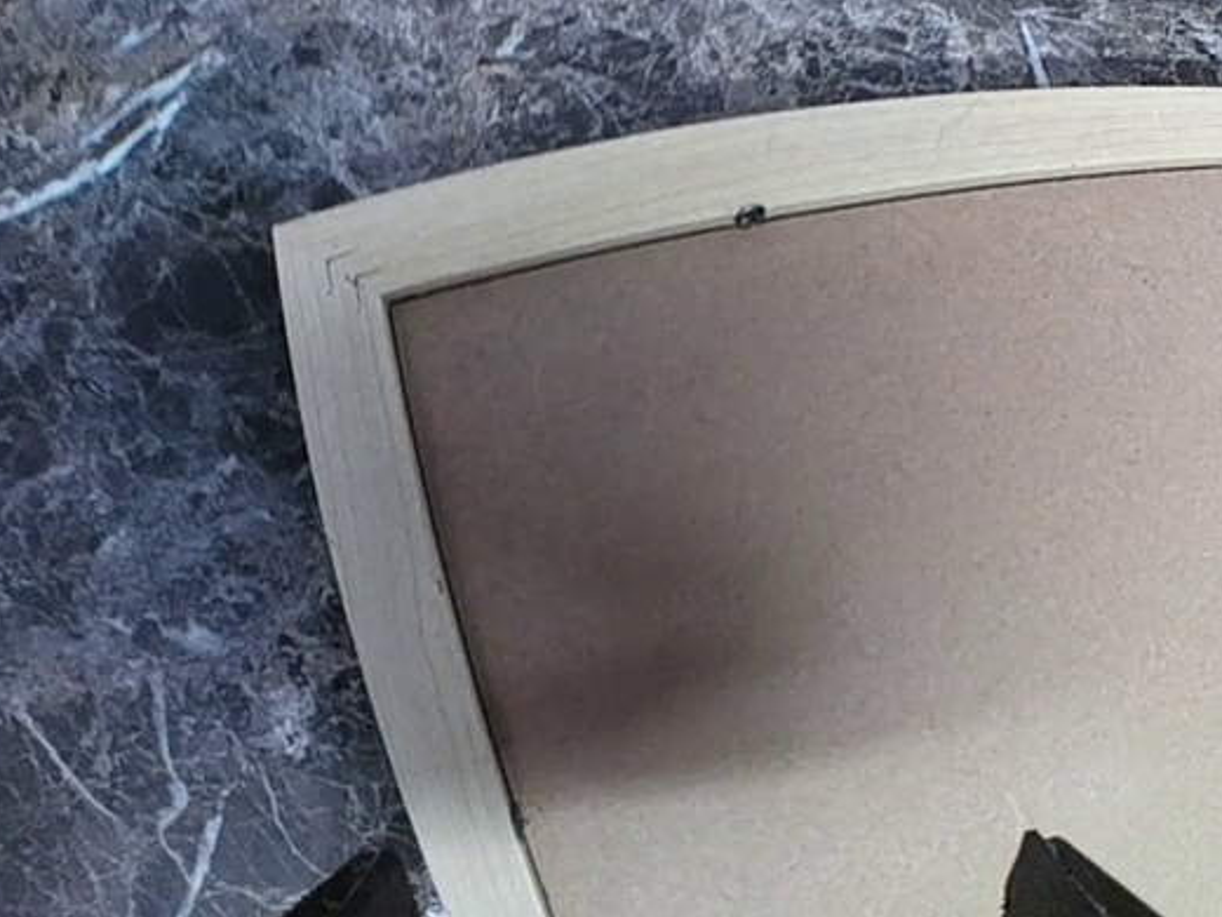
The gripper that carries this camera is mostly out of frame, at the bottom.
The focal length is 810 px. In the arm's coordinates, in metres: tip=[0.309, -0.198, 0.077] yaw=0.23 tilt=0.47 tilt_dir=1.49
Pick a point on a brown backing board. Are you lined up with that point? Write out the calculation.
Brown backing board: pixel (889, 537)
Where the gripper would land: (671, 777)
Offset right in the picture: about 0.041 m
Offset up in the picture: about 0.043 m
Picture right, in the arm's axes = (cos(yaw), sin(yaw)) = (cos(0.23), sin(0.23)) = (0.974, 0.228)
Picture up, in the arm's axes = (-sin(yaw), cos(yaw)) = (-0.228, 0.974)
Move = offset right * picture right + offset up * picture up = 0.041 * (0.974, 0.228) + 0.043 * (-0.228, 0.974) = (0.030, 0.051) m
New position = tip + move = (0.309, -0.198) + (0.030, 0.051) = (0.339, -0.147) m
Length of the move = sqrt(0.030^2 + 0.051^2) = 0.059 m
Lined up (within 0.02 m)? 0.059 >= 0.02, so no
